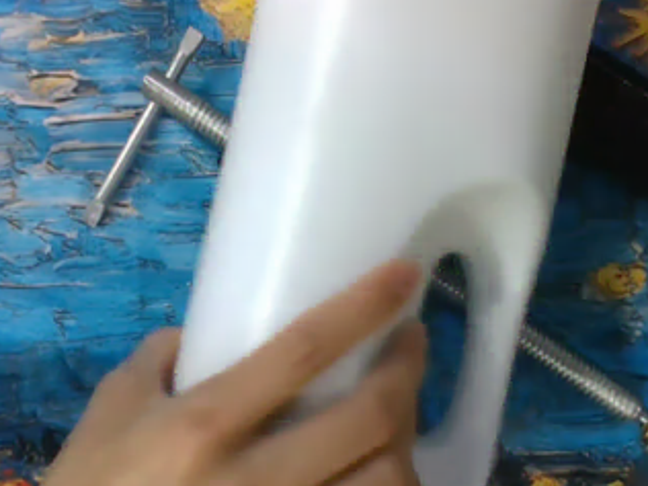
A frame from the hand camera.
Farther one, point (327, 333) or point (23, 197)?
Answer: point (23, 197)
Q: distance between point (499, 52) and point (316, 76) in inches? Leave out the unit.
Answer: 2.2
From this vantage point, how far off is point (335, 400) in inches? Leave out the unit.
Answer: 10.6
